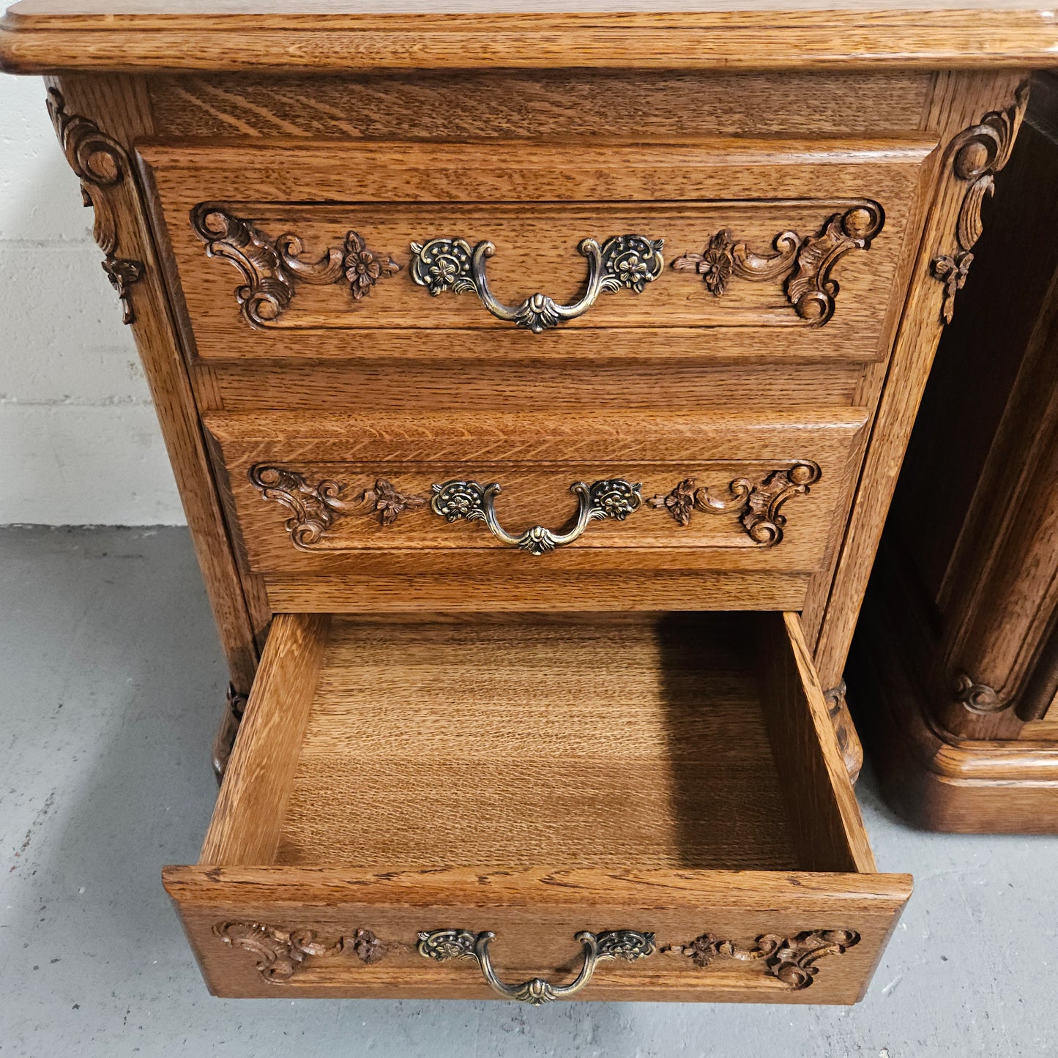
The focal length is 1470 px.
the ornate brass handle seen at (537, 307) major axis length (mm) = 135
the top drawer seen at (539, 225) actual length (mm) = 392
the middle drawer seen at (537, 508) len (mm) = 376
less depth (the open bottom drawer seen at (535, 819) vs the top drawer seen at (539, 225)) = top drawer
